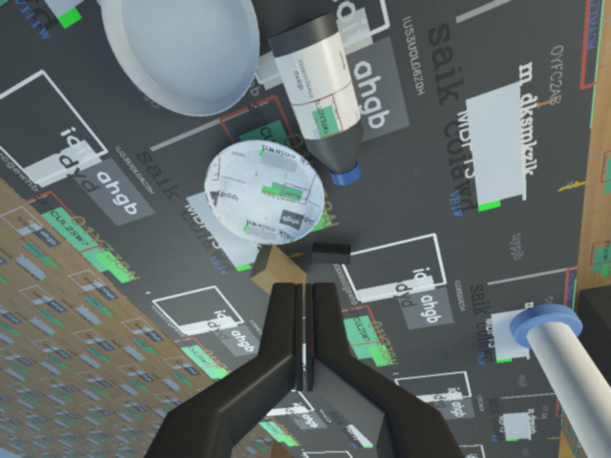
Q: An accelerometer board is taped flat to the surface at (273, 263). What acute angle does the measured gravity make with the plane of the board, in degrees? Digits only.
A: 0
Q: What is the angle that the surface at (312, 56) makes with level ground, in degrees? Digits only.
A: 12
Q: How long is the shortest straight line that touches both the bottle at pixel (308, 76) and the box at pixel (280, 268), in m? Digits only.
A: 0.142
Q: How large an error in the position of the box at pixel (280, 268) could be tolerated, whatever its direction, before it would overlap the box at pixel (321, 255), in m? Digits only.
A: 0.034
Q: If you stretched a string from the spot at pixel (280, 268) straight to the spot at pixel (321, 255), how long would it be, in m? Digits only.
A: 0.059
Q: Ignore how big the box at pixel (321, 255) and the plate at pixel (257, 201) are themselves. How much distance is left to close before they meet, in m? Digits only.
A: 0.025
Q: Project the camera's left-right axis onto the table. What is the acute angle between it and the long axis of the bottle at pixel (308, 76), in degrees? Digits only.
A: 70
